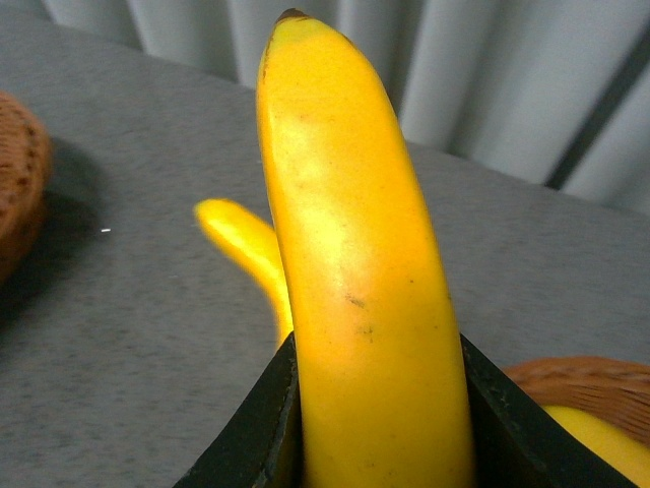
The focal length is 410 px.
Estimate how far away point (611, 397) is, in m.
0.198
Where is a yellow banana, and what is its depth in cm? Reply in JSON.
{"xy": [245, 238], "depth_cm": 28.4}
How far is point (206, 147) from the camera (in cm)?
38.9
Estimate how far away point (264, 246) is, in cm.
27.9
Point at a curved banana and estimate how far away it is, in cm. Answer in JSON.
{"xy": [384, 404], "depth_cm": 6.7}
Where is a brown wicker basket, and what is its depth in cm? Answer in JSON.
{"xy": [607, 388], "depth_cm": 19.7}
